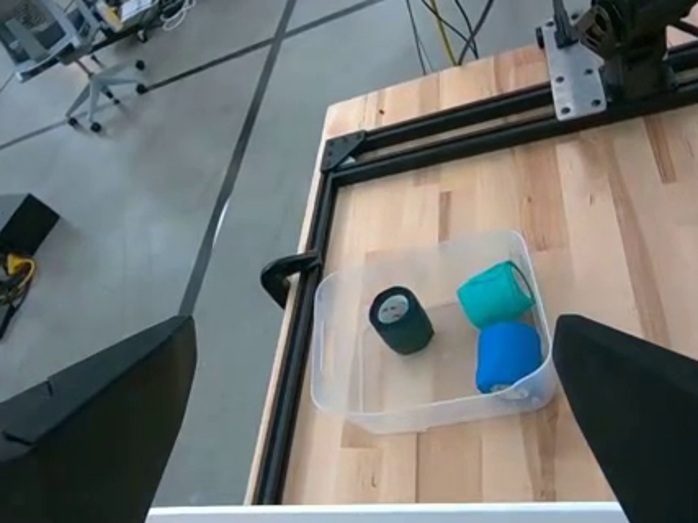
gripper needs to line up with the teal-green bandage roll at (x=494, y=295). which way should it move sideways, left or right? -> right
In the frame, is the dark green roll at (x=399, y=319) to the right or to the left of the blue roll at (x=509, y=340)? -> left
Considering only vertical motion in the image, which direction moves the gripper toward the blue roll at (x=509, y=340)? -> down
